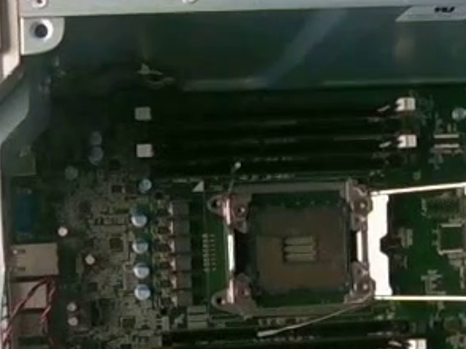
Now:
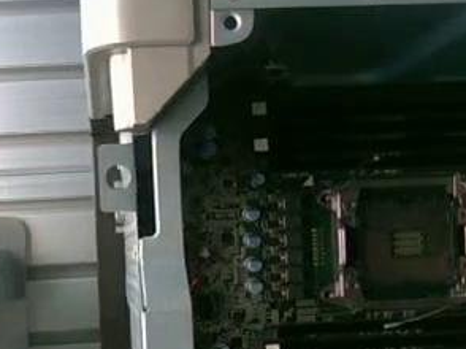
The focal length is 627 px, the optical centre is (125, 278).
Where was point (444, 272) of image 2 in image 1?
[337, 278]
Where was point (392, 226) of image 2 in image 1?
[284, 231]
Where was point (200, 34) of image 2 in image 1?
[9, 42]
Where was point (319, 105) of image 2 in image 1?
[208, 110]
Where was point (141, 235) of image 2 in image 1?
out of view
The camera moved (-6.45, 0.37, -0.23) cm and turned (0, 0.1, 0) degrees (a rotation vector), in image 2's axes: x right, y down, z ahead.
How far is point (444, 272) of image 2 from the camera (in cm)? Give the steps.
Match in image 1: (337, 278)
Lens distortion: small
Corrected for the turn = (337, 278) rotated by (0, -0.1, 0) degrees = (336, 278)
Shift in x = 336 - 444 = -108 px
Pixels from centre = 336 - 125 = 211 px
Depth = (focal length × move right - pixels from centre × move ahead) / shift = (627 × (-6.45) - 211 × (-0.23)) / (-108) = (-4044.15 - (-48.53)) / (-108) = -3995.62 / (-108) = 37.0 cm
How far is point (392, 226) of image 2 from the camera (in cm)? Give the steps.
Match in image 1: (284, 231)
Lens distortion: small
Corrected for the turn = (284, 231) rotated by (0, -0.1, 0) degrees = (283, 231)
Shift in x = 283 - 392 = -109 px
Pixels from centre = 283 - 125 = 158 px
Depth = (focal length × move right - pixels from centre × move ahead) / shift = (627 × (-6.45) - 158 × (-0.23)) / (-109) = (-4044.15 - (-36.34)) / (-109) = -4007.81 / (-109) = 36.8 cm
